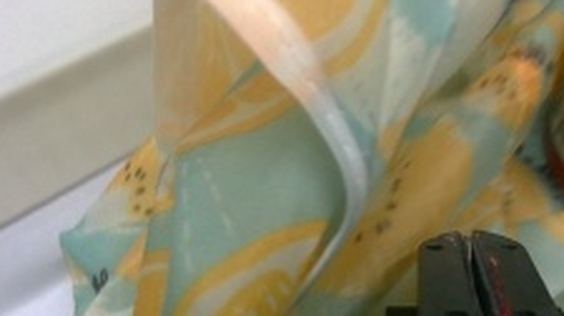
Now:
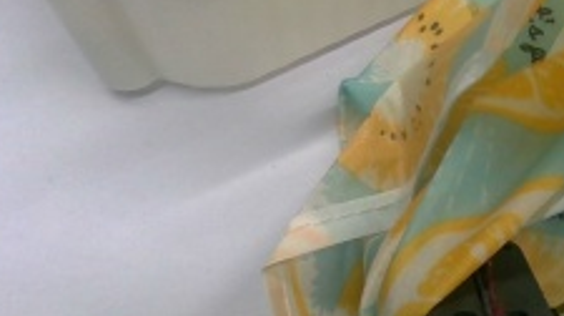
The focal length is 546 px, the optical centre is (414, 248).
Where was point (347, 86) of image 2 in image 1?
[65, 239]
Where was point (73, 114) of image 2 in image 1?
out of view
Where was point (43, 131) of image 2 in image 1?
out of view
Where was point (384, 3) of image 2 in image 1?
[112, 143]
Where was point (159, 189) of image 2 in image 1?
out of view
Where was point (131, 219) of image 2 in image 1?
out of view
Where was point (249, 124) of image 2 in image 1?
out of view
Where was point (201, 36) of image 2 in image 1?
out of view
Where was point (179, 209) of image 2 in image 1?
out of view
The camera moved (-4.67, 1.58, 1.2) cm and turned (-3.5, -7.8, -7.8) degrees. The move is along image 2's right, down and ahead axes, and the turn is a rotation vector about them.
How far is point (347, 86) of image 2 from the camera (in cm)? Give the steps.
Same point in image 1: (65, 239)
Lens distortion: small
Without the rotation = (65, 239) rotated by (3.5, 7.8, 7.8) degrees = (166, 168)
Disparity in x = 166 - 347 = -181 px
Pixels from centre = 166 - 414 = -248 px
Depth = (focal length × move right - pixels from centre × move ahead) / disparity = (546 × (-4.67) - (-248) × 1.2) / (-181) = (-2549.82 - (-297.6)) / (-181) = -2252.22 / (-181) = 12.4 cm
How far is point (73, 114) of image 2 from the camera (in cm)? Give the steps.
Same point in image 1: out of view, so can't triangulate
Depth ≈ 12.9 cm
